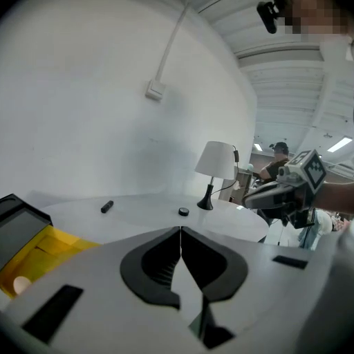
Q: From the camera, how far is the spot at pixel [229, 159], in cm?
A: Around 46.2 centimeters
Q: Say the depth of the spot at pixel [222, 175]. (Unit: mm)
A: Around 453 millimeters
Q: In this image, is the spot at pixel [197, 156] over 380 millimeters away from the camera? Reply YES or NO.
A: YES
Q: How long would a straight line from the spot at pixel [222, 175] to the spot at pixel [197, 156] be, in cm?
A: Around 39.6 centimeters
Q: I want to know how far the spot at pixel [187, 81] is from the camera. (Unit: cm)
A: Around 56.2 centimeters
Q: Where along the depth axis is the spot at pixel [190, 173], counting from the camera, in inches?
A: Around 31.8 inches
